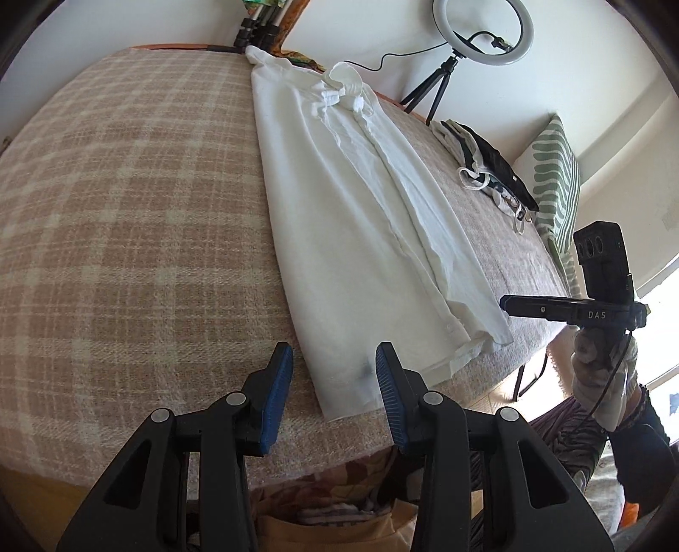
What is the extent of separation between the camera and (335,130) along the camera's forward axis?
258mm

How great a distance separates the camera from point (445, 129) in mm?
475

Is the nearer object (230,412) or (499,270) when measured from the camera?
(230,412)

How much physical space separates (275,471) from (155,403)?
0.062 meters

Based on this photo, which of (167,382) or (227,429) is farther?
(167,382)

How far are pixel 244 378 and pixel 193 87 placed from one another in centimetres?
30.4

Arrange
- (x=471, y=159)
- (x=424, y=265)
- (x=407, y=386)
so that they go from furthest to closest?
(x=471, y=159) → (x=424, y=265) → (x=407, y=386)

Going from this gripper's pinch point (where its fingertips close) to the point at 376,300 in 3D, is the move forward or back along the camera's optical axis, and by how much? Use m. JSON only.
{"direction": "forward", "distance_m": 0.031}

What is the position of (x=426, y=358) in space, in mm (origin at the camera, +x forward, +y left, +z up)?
(152, -58, -49)

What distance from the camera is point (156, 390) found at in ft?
0.287

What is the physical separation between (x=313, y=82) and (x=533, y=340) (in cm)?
48.6

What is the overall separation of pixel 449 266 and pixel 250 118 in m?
0.239

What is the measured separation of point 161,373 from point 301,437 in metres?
0.071

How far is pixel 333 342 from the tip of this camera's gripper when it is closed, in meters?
0.004

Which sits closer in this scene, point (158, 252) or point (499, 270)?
point (158, 252)

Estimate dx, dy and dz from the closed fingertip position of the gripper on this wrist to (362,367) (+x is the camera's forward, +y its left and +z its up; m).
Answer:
(0.002, -0.015, -0.011)

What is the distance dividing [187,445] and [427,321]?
156mm

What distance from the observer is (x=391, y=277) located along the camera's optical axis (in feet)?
0.578

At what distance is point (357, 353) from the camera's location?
0.444 ft

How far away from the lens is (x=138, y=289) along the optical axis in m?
0.103

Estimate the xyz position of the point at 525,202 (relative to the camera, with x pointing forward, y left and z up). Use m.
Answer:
(0.474, -0.450, 0.185)

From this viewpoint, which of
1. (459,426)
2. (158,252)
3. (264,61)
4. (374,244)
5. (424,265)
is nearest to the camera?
(459,426)

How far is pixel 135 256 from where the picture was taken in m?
0.109

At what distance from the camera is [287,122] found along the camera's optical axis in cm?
22.3

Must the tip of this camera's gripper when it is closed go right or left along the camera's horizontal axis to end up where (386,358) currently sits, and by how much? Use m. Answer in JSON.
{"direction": "right", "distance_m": 0.022}

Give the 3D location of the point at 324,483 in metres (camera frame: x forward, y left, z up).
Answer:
(0.381, 0.019, -0.378)

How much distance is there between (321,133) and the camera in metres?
0.237
